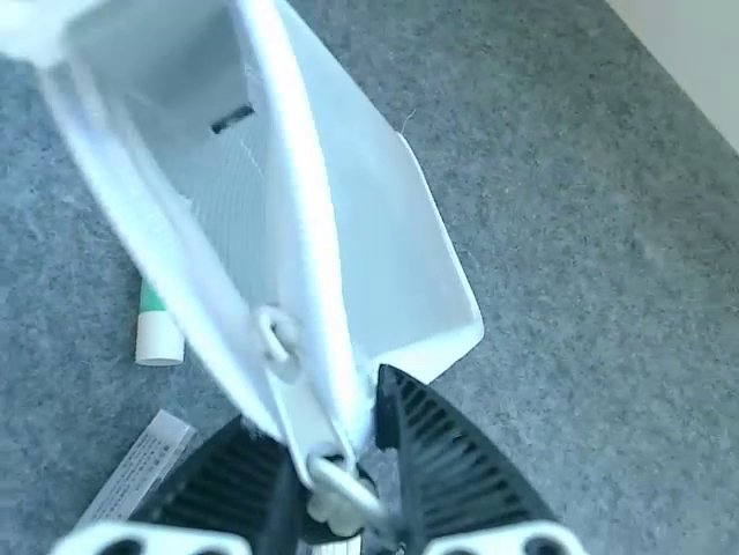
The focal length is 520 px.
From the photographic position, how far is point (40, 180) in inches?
10.19

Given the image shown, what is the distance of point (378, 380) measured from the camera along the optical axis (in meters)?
0.118

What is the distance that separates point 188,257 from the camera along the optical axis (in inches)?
3.93

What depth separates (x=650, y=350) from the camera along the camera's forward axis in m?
0.302

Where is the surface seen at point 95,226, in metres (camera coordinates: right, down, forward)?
(-0.141, -0.026, 0.257)

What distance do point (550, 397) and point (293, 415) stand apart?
0.212 metres

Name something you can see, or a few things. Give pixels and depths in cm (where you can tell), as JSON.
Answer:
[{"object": "glue stick", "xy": [155, 328], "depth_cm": 23.0}, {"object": "pouch", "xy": [345, 232]}]

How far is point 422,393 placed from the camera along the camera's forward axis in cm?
11.1

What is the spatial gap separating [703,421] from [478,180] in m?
0.187

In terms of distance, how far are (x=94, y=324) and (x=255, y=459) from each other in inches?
7.32

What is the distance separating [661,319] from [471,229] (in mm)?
126

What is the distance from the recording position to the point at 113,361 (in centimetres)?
23.8

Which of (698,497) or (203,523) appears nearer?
(203,523)

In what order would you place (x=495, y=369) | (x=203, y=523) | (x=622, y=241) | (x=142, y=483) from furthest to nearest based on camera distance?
(x=622, y=241), (x=495, y=369), (x=142, y=483), (x=203, y=523)

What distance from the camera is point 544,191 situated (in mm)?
324

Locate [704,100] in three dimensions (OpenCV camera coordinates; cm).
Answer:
(23.2, -12.8, 37.5)

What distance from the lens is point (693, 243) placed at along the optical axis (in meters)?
0.335

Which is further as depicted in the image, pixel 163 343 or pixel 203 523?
pixel 163 343
